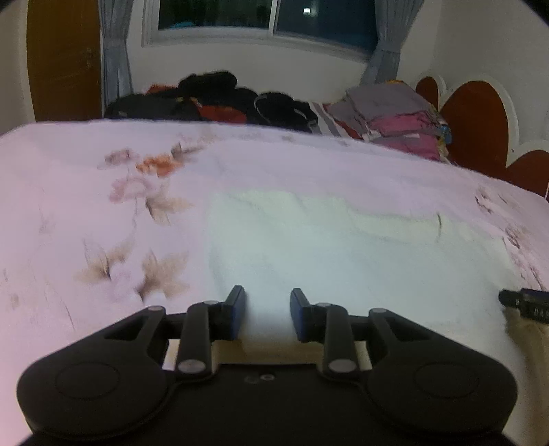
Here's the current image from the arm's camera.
The surface at (279, 352) is at a depth of 5.8 inches.
The distance separating the pink flowered bedsheet @ (85, 205) and the white garment @ (343, 247) is roughly 10.4 inches.
Along the camera's viewing axis, the surface at (132, 267) is 7.2 inches out.
